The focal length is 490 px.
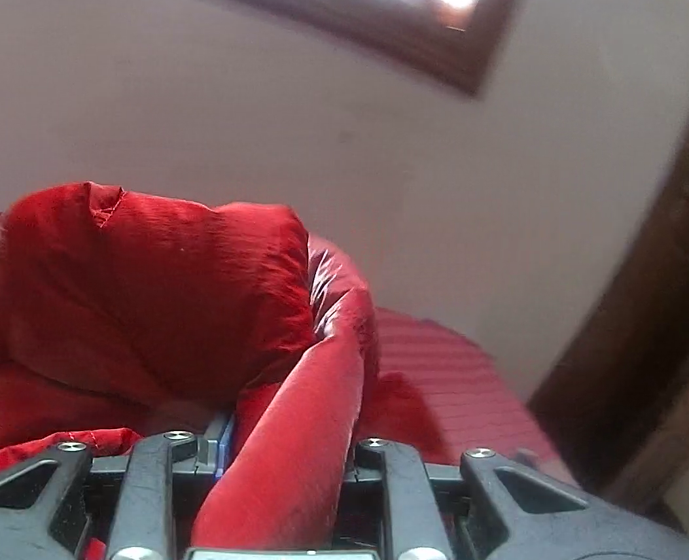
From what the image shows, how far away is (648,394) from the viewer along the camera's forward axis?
121.3 centimetres

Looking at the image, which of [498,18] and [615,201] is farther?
[615,201]

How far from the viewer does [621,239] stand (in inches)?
35.23

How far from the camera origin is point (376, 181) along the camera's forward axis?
0.649m

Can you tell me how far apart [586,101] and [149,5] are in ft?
2.182

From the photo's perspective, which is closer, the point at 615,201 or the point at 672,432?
the point at 615,201

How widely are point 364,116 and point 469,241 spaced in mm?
263

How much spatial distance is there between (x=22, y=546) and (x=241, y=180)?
0.557 meters

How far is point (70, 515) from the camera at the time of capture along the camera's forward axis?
0.222 ft

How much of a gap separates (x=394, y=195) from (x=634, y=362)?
889 mm

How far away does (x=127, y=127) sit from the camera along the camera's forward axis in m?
0.500

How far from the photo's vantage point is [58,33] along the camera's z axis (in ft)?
1.380

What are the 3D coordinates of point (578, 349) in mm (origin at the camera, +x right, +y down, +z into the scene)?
(519, 143, 996)

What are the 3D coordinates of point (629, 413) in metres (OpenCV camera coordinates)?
(0.856, 0.371, 1.246)

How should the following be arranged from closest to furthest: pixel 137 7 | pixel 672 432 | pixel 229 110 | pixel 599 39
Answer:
pixel 137 7
pixel 229 110
pixel 599 39
pixel 672 432

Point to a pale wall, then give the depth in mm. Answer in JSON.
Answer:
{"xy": [156, 95], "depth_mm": 497}

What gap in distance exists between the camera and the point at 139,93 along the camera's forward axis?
0.489 metres

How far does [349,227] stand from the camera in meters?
0.663

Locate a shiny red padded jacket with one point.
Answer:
(151, 285)
